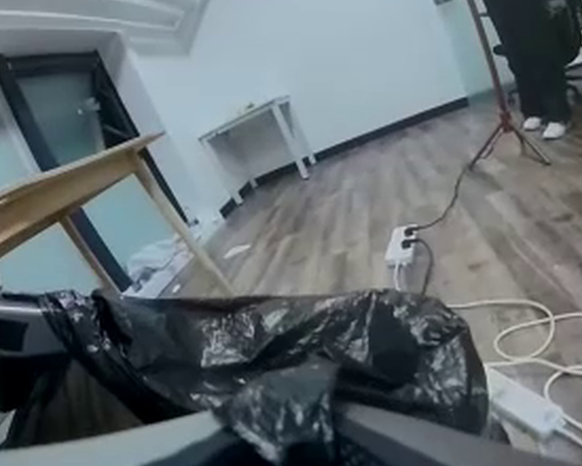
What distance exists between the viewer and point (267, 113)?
10.580ft

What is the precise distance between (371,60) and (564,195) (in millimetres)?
2392

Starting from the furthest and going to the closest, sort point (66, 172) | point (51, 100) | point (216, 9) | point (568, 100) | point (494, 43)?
point (216, 9)
point (494, 43)
point (51, 100)
point (568, 100)
point (66, 172)

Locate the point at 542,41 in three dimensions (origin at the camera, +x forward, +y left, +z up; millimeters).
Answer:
(1218, -1269, 989)

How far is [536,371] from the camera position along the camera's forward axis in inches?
19.24

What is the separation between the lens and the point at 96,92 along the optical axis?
2.381 m

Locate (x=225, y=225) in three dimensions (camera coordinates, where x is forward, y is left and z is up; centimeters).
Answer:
(265.4, 55.2, 6.3)

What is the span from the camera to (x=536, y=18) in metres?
1.169

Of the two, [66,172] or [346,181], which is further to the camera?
[346,181]

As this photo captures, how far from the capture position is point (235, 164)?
11.320ft

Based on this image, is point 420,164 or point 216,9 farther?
point 216,9

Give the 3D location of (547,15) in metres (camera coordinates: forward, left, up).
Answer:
(1.150, -1.270, 1.104)

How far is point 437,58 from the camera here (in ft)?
8.523

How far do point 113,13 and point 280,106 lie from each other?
5.541 ft

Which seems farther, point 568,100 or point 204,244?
point 204,244

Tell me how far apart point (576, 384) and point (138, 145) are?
136.9 cm

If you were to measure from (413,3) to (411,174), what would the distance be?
1.918 meters

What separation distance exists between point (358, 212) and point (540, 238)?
35.86 inches

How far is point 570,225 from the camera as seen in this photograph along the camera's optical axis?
779mm

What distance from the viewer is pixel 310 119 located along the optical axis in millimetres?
3148

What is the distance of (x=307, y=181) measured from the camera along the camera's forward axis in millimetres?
2777

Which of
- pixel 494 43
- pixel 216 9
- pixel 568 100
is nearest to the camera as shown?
pixel 568 100

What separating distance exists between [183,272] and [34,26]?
1889 millimetres
